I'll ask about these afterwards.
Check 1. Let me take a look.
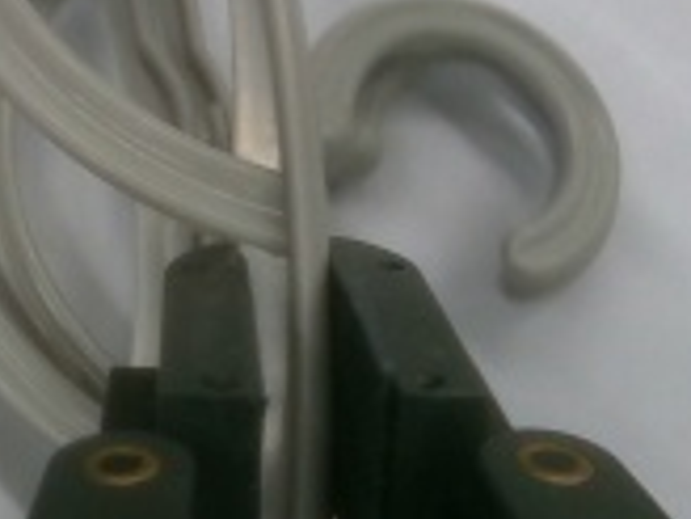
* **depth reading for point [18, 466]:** 16.1cm
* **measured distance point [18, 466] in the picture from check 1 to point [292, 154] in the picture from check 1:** 9.7cm
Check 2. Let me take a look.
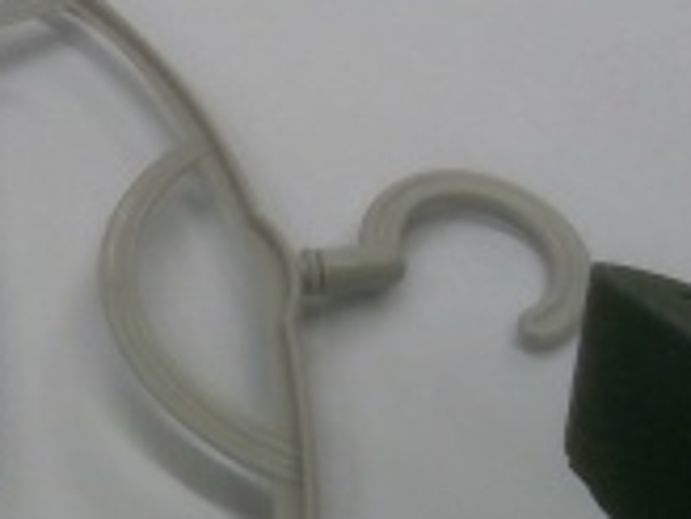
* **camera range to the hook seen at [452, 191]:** 27.7cm
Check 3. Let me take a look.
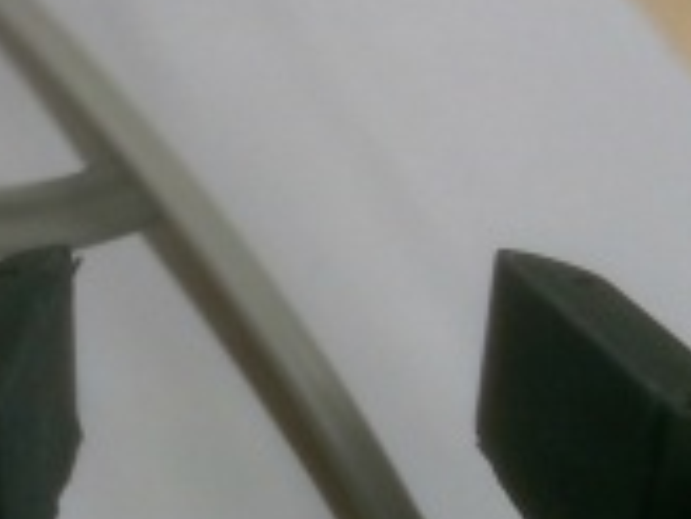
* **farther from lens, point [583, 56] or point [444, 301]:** Point [583, 56]
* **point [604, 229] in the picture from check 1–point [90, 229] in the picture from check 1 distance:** 10.3cm
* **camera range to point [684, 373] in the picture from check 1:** 19.5cm
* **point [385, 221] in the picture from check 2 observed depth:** 26.6cm
